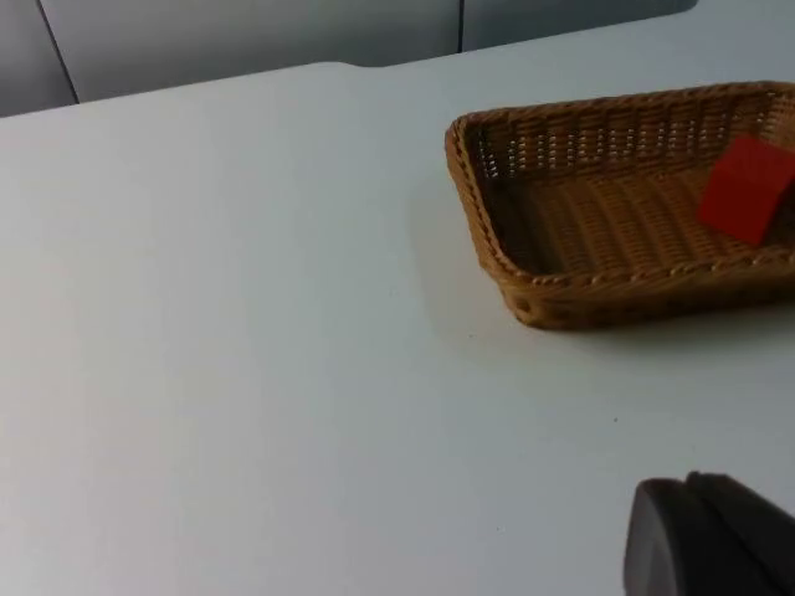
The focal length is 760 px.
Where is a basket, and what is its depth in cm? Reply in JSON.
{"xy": [596, 211], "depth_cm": 59.0}
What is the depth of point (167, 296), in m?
0.554
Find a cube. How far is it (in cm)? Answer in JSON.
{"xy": [745, 189], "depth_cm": 54.0}
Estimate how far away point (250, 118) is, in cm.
71.1
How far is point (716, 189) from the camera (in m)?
0.557
